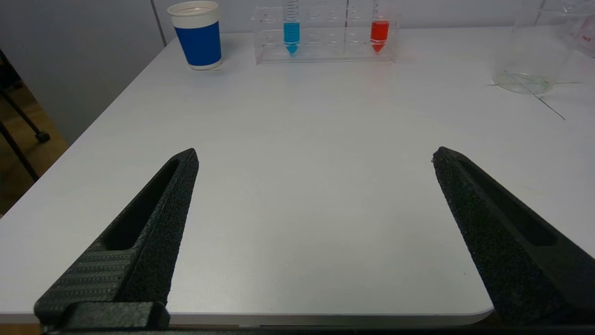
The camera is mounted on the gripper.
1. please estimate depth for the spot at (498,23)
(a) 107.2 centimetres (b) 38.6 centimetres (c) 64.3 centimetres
c
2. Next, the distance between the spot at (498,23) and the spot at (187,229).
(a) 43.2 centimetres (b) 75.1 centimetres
b
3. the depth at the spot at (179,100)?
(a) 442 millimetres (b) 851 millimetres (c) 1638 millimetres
a
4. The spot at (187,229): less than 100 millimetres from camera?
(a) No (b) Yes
a
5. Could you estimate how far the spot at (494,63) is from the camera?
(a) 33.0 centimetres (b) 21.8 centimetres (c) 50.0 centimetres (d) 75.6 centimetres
c
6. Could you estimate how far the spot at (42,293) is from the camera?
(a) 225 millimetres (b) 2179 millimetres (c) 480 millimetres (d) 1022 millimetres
a
